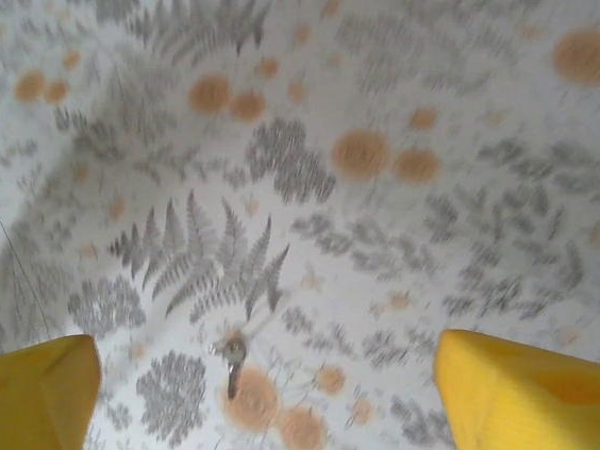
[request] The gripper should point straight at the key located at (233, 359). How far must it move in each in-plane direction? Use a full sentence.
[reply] In the wrist camera view, aligning the jaws with the key located at (233, 359) takes a move of 2.1 cm left and 16.1 cm down.
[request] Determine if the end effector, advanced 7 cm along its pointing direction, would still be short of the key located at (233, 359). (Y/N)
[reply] Y
